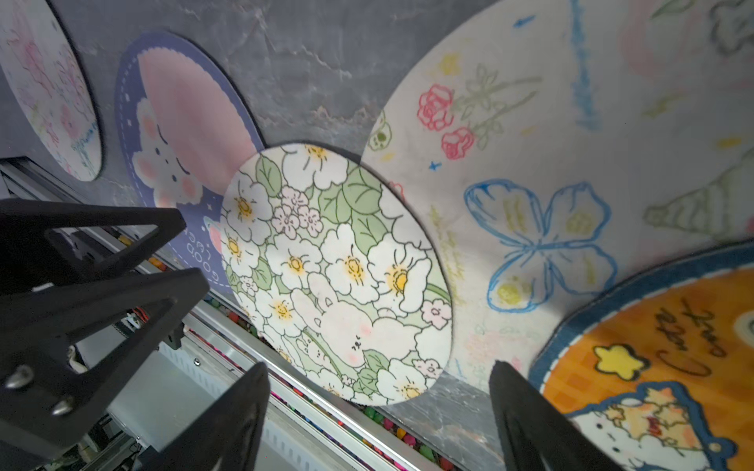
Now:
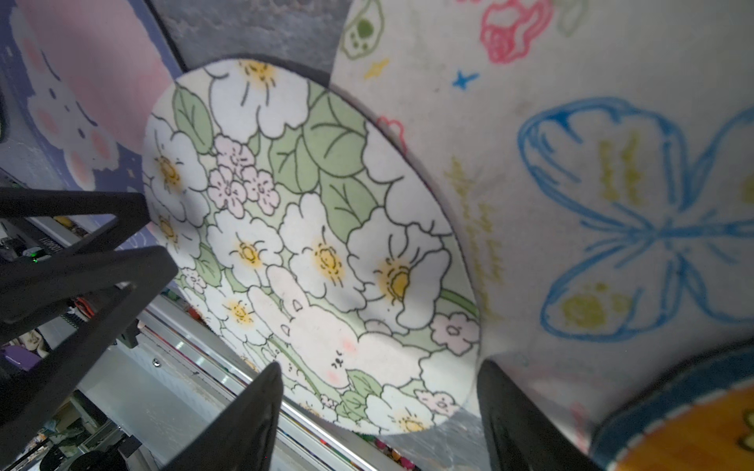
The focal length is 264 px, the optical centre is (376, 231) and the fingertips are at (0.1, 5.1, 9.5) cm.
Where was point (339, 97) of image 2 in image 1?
[365, 170]
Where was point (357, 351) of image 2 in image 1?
[371, 334]
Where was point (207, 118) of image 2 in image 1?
[278, 175]
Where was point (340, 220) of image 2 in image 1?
[363, 240]
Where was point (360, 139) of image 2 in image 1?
[377, 193]
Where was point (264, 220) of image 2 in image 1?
[310, 241]
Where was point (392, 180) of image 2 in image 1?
[396, 217]
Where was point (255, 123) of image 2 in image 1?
[311, 180]
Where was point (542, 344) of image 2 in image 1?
[490, 317]
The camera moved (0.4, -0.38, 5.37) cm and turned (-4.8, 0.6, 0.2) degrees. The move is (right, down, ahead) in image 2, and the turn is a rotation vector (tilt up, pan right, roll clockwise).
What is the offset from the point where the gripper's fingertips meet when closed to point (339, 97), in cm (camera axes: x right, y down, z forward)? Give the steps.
Match in image 1: (365, 170)
Lens distortion: small
Without the rotation = (365, 170) rotated by (4.8, -0.6, -0.2) degrees = (362, 146)
Disparity in y = 146 - 97 = 49 px
Pixels from centre = 146 - 231 = -85 px
Depth = (focal length * move down - pixels from centre * move ahead) / disparity = (264 * (-0.38) - (-85) * 5.37) / 49 = (-100.32 - (-456.45)) / 49 = 356.13 / 49 = 7.3 cm
Right of the camera ~ -1.0 cm
Down from the camera ~ -3.4 cm
Offset = (right, down, depth) - fingertips = (-1.0, -3.4, 7.3) - (0.1, 5.1, 9.5) = (-1.1, -8.5, -2.2) cm
Between the fingers? no
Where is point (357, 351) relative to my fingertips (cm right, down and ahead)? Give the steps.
Match in image 1: (371, 334)
Lens distortion: small
Without the rotation = (371, 334) rotated by (4.8, -0.6, -0.2) degrees = (369, 309)
Disparity in y = 309 - 351 = -42 px
Pixels from centre = 309 - 231 = 78 px
Depth = (focal length * move down - pixels from centre * move ahead) / disparity = (264 * (-0.38) - 78 * 5.37) / (-42) = (-100.32 - 418.86) / (-42) = -519.18 / (-42) = 12.4 cm
Right of the camera ~ -0.9 cm
Down from the camera ~ 5.3 cm
Offset = (right, down, depth) - fingertips = (-0.9, 5.3, 12.4) - (0.1, 5.1, 9.5) = (-1.0, 0.2, 2.9) cm
Between the fingers? no
